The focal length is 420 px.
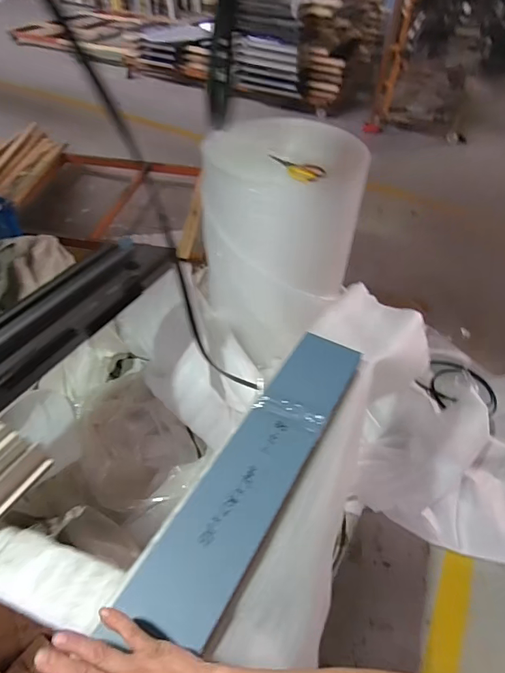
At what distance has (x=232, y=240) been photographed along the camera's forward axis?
4.576ft

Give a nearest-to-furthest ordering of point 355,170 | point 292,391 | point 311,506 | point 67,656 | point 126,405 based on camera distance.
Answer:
point 67,656, point 311,506, point 292,391, point 355,170, point 126,405

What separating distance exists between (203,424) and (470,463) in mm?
1036

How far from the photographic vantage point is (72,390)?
4.963 ft

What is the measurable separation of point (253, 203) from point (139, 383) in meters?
0.809

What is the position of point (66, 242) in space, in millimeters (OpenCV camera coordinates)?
(-849, -427, 1932)

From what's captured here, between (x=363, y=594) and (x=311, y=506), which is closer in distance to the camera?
(x=311, y=506)

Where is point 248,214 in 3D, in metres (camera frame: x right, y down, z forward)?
(-0.011, -0.373, 1.291)

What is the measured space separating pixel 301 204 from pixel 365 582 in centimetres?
121.5

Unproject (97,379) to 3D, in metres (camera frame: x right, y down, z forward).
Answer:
(-0.565, 0.158, 1.545)

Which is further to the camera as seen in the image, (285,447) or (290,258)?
(290,258)

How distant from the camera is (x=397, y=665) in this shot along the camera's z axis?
3.991ft

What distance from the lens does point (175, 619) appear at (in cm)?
51.2

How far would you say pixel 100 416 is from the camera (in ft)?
4.669

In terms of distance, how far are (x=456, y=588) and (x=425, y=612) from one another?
0.127 metres

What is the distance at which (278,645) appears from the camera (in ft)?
1.860

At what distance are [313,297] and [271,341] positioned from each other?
0.724ft

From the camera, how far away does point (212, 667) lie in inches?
16.14

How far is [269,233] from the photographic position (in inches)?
51.88

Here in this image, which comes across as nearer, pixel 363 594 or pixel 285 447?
pixel 285 447

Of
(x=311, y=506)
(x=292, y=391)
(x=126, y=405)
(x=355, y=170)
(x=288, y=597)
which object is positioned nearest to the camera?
(x=288, y=597)

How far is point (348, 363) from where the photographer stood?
0.814 meters

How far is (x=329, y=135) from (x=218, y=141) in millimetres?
356
